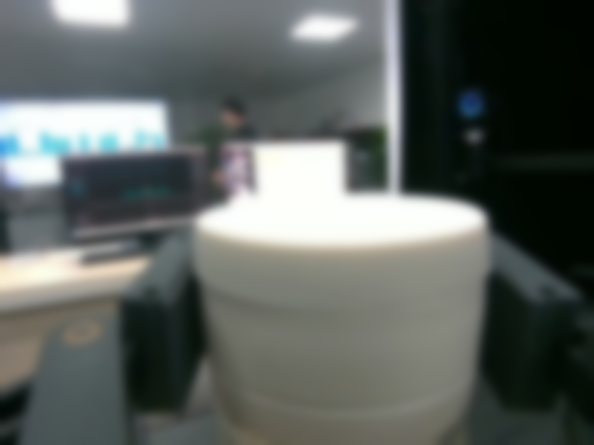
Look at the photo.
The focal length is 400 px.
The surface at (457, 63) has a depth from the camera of 1.2 meters.
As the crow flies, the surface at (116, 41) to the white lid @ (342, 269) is 4.5 meters.
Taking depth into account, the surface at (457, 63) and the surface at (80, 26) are 3.4 meters apart.
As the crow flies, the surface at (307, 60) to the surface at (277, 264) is 5.1 meters.
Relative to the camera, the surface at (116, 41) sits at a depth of 3.8 meters.
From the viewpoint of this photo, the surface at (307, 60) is 4.8 meters away.
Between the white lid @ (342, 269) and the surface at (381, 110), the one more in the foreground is the white lid @ (342, 269).
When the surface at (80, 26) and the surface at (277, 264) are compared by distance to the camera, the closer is the surface at (277, 264).
